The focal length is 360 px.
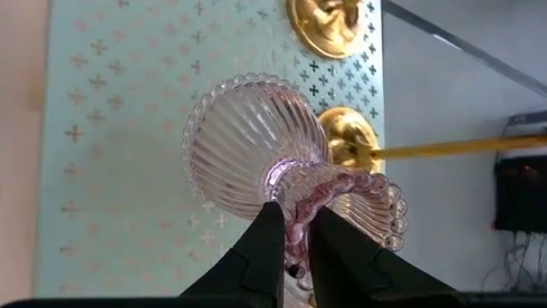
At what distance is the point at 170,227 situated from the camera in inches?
6.95

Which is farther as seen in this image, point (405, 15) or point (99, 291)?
point (405, 15)

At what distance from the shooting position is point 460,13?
221.2 cm

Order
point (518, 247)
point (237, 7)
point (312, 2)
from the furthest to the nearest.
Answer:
point (518, 247), point (312, 2), point (237, 7)

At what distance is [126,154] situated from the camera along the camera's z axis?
0.551 ft

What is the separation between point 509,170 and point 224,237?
261.9cm

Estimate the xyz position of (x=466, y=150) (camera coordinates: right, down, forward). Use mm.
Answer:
(91, -2, 173)

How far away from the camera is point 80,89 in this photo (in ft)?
0.52

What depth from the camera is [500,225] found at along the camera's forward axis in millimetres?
2316

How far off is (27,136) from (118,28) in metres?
0.14

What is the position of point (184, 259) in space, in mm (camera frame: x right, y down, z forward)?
(-44, 52, 179)

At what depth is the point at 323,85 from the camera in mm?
243

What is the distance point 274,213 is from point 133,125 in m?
0.10

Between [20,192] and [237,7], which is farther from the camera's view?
[20,192]

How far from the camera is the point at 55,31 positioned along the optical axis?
156 mm

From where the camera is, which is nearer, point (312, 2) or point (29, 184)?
point (312, 2)

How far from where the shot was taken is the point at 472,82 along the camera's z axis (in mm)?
2240

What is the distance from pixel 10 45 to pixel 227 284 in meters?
0.29

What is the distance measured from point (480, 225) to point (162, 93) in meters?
2.48

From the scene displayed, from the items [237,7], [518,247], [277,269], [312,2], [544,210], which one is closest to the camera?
[277,269]

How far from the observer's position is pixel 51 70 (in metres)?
0.15

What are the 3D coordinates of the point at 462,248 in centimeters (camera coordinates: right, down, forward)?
(109.5, 54.7, 210.4)

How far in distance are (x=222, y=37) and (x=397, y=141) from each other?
1717 mm
